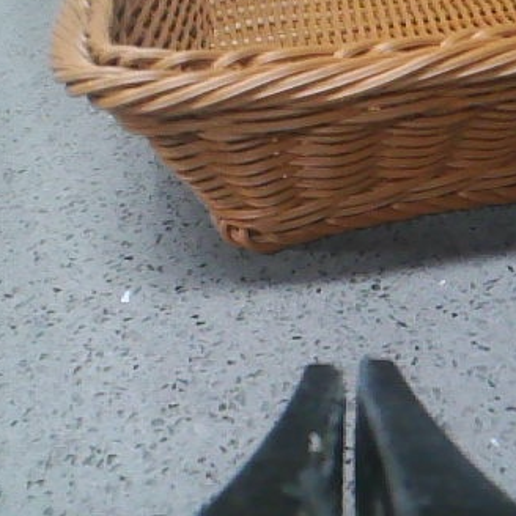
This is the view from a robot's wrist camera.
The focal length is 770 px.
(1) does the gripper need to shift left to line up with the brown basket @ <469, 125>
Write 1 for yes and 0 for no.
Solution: 0
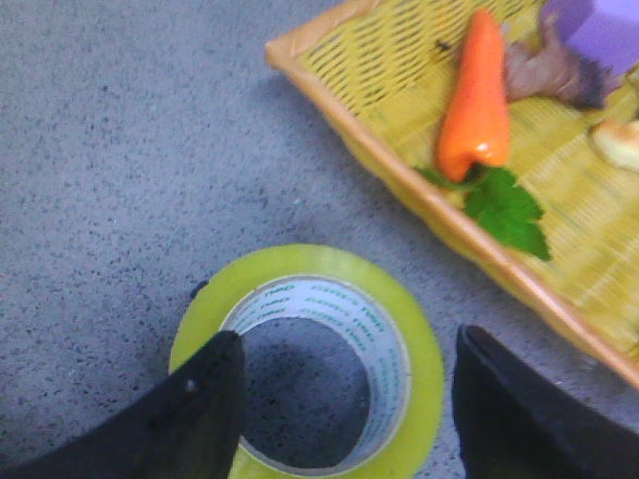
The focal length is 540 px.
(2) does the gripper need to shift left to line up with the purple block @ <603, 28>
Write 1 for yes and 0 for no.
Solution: 0
